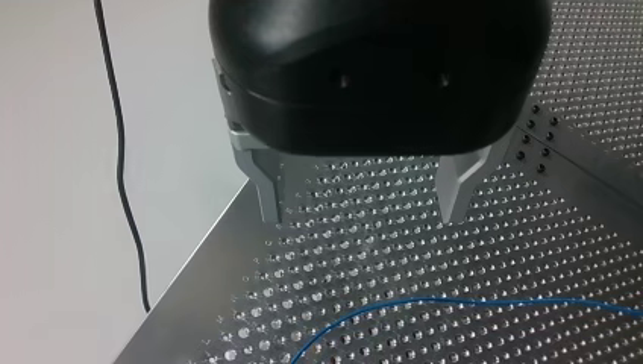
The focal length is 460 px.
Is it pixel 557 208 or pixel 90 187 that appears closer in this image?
pixel 90 187

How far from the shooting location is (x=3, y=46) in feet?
1.412

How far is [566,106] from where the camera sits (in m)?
0.648

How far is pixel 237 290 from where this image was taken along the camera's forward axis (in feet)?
1.306

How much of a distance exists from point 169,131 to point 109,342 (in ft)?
0.644

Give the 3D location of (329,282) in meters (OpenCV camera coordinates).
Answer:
(0.003, 0.080, 0.427)

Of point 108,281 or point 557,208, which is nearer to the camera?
point 108,281

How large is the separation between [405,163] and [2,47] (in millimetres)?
414

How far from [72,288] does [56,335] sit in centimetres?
3.6

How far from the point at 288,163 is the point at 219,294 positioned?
15.0 cm

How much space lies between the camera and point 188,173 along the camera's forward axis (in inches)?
16.97

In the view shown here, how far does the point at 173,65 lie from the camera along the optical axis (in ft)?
1.566

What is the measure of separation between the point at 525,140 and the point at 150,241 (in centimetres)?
46.3

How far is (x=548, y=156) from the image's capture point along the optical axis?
59.1 cm

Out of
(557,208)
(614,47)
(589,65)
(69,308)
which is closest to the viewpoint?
(69,308)

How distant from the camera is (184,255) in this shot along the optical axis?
39.8cm

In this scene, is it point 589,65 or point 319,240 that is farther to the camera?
point 589,65

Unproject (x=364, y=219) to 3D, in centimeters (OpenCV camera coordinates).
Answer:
(3.8, 2.3, 46.7)

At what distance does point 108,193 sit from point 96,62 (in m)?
0.143

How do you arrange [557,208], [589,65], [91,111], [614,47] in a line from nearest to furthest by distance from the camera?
[91,111], [557,208], [589,65], [614,47]

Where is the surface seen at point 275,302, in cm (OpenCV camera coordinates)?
(-4.5, 9.3, 40.4)

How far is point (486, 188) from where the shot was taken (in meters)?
0.536

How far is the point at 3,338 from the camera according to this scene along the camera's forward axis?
33.2 centimetres
